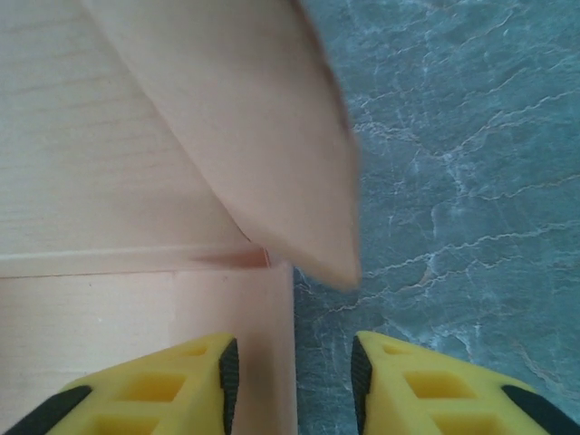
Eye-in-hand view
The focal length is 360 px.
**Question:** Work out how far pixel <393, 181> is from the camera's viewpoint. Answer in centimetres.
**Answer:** 15.2 cm

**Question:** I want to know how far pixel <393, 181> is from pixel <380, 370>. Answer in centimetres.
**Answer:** 9.8 cm

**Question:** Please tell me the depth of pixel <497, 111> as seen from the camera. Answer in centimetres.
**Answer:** 15.4 cm

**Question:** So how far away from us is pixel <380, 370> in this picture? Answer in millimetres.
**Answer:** 69 mm

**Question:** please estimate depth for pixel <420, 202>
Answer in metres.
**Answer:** 0.150 m

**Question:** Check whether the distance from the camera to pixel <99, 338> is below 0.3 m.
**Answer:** yes

